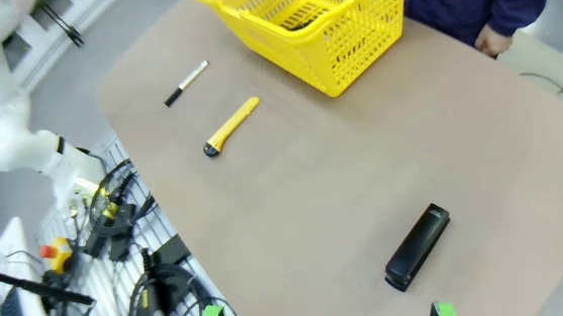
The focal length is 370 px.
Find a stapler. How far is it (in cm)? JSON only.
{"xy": [416, 247], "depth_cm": 43.8}
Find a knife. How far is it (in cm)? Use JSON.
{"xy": [231, 127], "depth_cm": 68.4}
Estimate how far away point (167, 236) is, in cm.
69.7
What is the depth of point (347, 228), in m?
0.544
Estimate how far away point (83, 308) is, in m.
0.717
